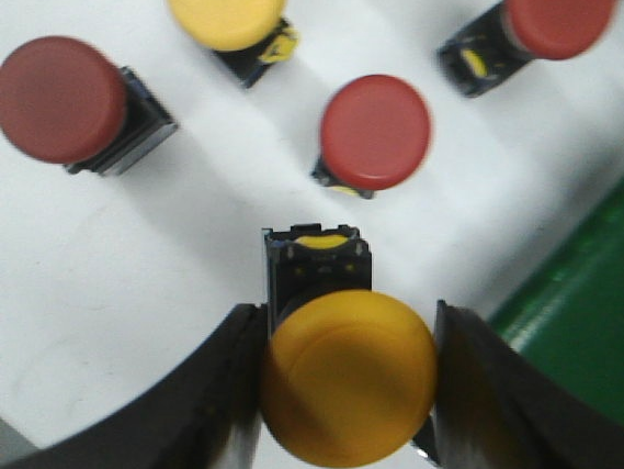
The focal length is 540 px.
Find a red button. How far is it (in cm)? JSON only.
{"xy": [61, 91], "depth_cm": 16.5}
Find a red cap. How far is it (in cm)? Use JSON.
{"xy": [556, 17], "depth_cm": 18.1}
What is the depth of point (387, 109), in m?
0.177
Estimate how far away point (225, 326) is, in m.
0.111
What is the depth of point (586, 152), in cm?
26.7
